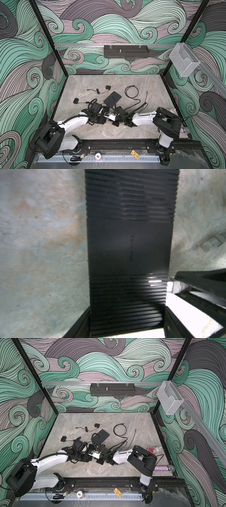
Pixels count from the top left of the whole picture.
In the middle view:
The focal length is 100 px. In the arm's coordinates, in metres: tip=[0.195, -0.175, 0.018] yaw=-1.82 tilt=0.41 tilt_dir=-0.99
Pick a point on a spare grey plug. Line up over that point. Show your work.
Spare grey plug: pixel (214, 240)
Spot straight below the gripper: (125, 310)
Error right in the image ~ 0.120 m
Error up in the image ~ 0.064 m
Image right, in the arm's axes = (cos(yaw), sin(yaw)) = (cos(-1.82), sin(-1.82)) = (-0.247, -0.969)
Image up, in the arm's axes = (-sin(yaw), cos(yaw)) = (0.969, -0.247)
Move = error right * image right + error up * image up = 0.120 * (-0.247, -0.969) + 0.064 * (0.969, -0.247) = (0.032, -0.132) m
Goal = tip + move = (0.195, -0.175) + (0.032, -0.132) = (0.227, -0.307) m
Distance to move = sqrt(0.032**2 + (-0.132)**2) = 0.136 m
Already lined up (within 0.02 m)? 0.136 >= 0.02, so no
